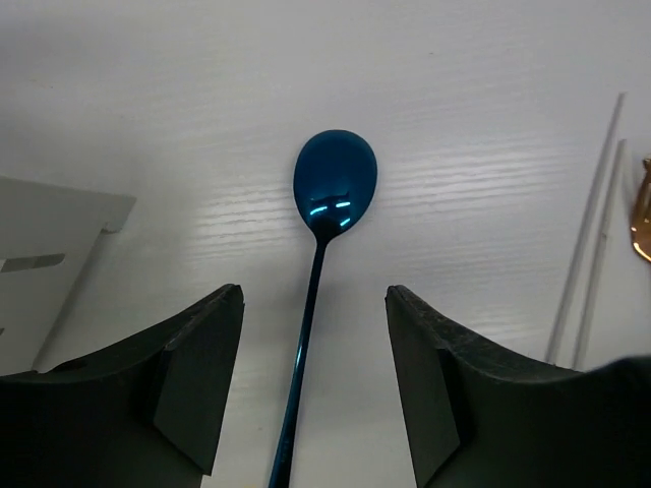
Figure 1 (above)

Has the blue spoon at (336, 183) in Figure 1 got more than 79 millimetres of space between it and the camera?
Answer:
Yes
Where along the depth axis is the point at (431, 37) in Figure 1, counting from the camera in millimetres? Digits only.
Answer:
198
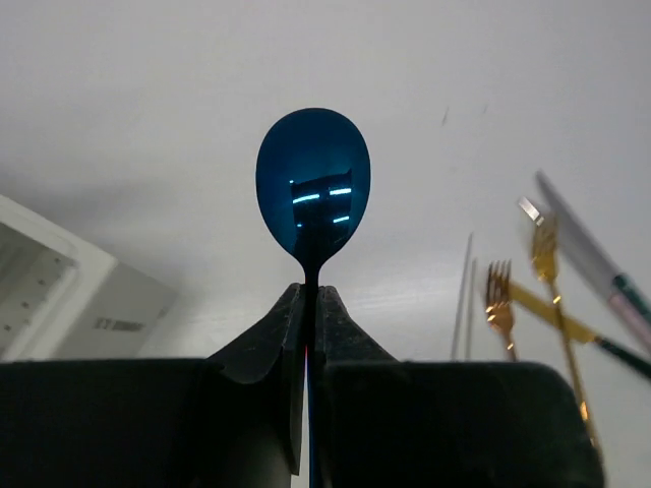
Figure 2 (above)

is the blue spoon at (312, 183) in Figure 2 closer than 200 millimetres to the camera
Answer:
Yes
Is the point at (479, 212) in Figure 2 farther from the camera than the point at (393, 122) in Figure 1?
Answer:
Yes
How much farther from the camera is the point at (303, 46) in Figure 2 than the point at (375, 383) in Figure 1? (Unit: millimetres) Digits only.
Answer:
162
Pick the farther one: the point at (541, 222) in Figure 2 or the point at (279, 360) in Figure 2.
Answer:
point at (541, 222) in Figure 2
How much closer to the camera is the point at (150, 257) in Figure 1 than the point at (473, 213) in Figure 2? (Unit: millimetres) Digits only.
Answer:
155
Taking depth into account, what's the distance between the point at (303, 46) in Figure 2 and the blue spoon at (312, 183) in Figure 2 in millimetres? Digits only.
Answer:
290
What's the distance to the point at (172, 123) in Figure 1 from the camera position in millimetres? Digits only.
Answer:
197
